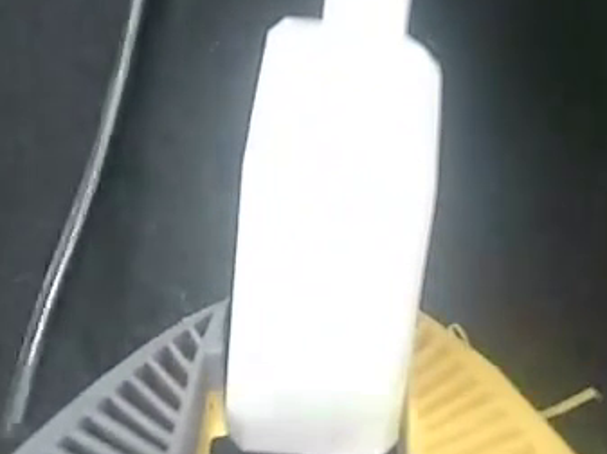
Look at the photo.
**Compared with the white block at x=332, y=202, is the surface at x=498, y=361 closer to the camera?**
no

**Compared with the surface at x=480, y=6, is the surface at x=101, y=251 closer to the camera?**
no

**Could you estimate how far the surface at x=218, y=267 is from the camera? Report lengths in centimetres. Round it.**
16 cm

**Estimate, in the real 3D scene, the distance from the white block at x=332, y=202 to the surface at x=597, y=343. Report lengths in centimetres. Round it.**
9 cm

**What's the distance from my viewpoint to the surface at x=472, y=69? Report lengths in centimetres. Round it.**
14 cm

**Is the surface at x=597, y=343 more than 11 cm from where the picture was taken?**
yes

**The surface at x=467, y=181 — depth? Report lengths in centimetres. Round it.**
15 cm

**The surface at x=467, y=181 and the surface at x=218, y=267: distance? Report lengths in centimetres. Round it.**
5 cm

